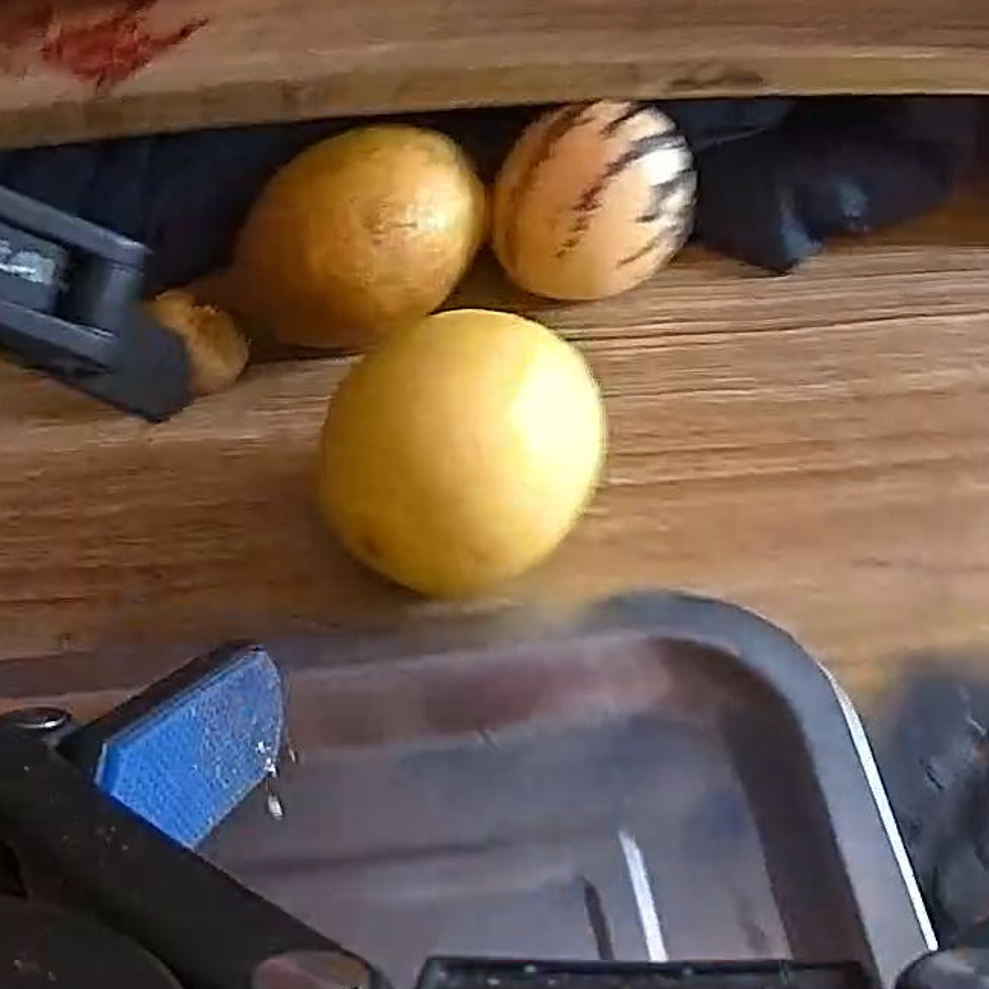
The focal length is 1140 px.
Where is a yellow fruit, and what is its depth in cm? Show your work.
Location: (460, 437)
Edges: (385, 574), (535, 325)
Size in the image = √((535 − 385)² + (574 − 325)²) = 291 px
Physical size ≈ 5.9 cm
Distance from the camera = focal length × physical size / size in the image = 1140 × 5.9 / 291 = 23.1 cm
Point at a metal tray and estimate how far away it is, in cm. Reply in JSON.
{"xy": [620, 781], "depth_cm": 21.2}
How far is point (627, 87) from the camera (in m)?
0.282
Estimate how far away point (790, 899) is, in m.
0.194
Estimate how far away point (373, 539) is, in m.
0.223
